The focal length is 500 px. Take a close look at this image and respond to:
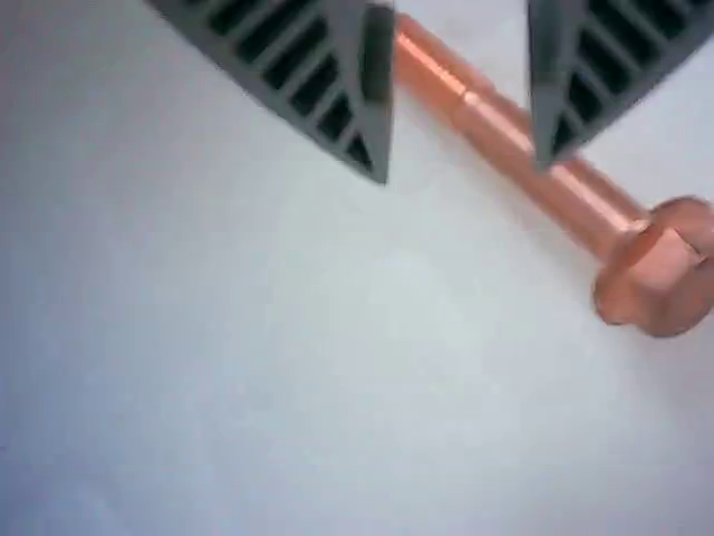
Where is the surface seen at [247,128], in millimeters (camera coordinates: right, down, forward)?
(-37, -47, 171)

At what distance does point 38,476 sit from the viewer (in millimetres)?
166

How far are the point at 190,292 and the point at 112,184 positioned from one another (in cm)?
4.2

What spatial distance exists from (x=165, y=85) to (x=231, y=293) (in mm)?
71

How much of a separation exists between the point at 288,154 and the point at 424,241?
0.204 ft

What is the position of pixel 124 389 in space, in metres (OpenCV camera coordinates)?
(-0.078, 0.041, 0.170)

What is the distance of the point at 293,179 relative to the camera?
178 mm

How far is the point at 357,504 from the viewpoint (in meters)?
0.207

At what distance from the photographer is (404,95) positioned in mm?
187

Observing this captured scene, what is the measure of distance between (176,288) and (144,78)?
0.068 m

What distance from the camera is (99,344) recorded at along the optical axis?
0.166 meters

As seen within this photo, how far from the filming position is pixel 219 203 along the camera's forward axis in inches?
6.75

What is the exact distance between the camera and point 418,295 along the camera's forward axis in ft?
0.659

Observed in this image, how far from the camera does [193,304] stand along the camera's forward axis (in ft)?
0.570
